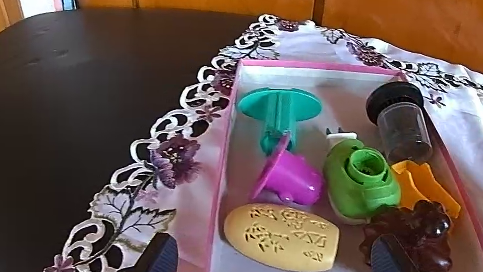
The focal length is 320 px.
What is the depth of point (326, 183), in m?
0.231
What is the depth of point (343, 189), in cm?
21.3
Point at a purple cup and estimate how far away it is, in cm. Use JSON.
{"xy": [286, 176], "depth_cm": 21.7}
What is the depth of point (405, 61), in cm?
43.2
